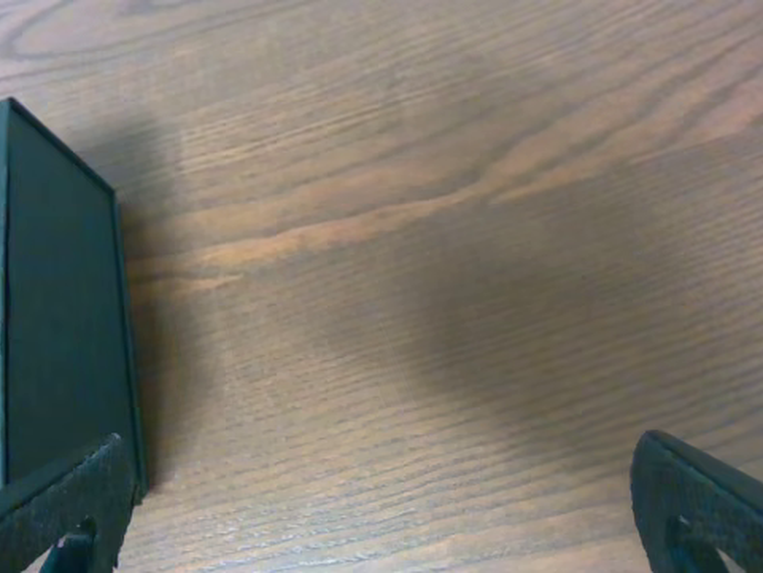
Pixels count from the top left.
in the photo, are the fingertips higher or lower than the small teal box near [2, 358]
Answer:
lower
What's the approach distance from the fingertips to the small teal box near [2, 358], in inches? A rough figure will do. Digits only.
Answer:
3
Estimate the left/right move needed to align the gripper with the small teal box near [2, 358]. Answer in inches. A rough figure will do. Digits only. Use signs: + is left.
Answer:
5
